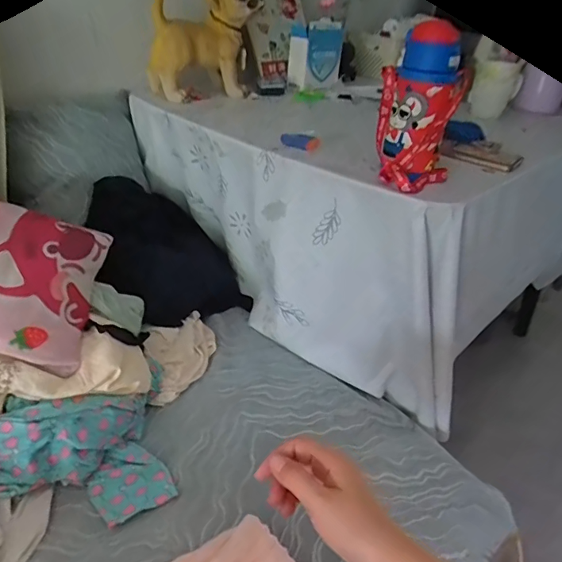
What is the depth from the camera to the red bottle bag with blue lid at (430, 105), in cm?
58.0
